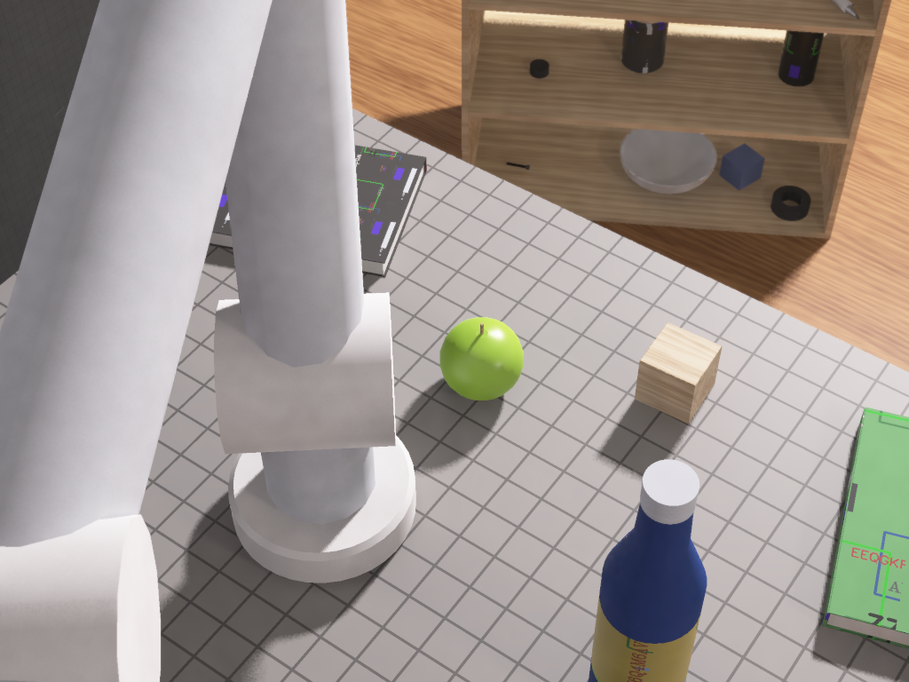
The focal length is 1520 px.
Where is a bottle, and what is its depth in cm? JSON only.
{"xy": [652, 586], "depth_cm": 83.9}
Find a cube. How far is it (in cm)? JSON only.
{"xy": [677, 372], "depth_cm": 109.1}
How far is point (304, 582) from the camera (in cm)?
103.0
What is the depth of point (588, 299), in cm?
119.9
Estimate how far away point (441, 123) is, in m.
2.409
